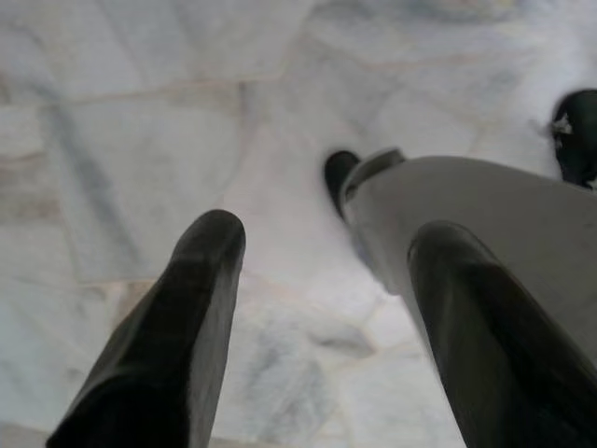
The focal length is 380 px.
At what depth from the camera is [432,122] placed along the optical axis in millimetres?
578

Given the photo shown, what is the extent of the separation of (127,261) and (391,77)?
1.740ft

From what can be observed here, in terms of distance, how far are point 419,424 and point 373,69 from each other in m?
0.624

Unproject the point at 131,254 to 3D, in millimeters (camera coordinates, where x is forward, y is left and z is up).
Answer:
(656, 294, -55)

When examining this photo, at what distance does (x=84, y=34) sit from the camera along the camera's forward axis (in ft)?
1.906

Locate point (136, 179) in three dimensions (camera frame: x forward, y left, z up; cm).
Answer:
(62.6, 27.2, 7.0)

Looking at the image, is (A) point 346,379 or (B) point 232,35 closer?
(B) point 232,35

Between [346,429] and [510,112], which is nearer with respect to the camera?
[510,112]

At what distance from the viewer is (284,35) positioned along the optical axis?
0.562m

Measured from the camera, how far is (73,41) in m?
0.585

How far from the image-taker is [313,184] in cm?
60.8

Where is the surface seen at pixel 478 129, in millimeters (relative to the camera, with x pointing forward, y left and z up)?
(577, -271, 142)

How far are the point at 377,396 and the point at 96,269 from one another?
0.551m

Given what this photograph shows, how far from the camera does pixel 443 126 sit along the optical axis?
1.898 feet

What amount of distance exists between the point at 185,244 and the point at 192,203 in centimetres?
56.5

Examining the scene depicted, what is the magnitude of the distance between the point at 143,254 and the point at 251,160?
252 mm

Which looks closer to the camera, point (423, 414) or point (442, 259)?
point (442, 259)

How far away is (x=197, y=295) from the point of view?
6.5cm

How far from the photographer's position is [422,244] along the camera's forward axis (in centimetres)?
9.7

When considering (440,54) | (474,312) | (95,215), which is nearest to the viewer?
(474,312)

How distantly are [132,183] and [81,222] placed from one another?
120 millimetres

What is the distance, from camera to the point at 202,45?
57.2cm

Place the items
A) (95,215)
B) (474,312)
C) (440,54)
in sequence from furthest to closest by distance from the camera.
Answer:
(95,215) → (440,54) → (474,312)
